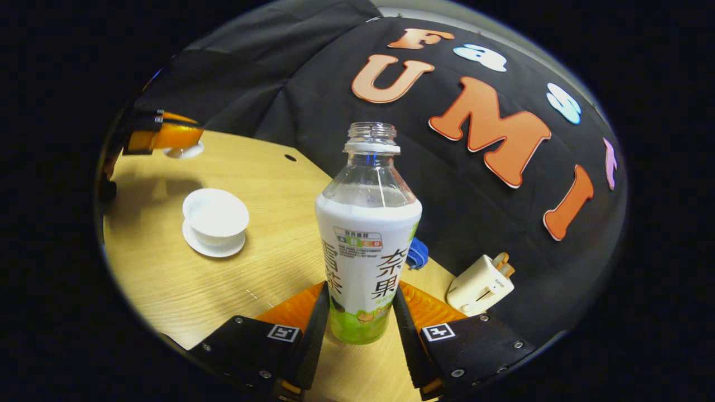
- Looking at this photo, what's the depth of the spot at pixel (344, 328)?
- ~11.3 centimeters
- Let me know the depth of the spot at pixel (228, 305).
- ~13.1 centimeters
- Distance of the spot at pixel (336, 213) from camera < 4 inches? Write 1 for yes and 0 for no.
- 1
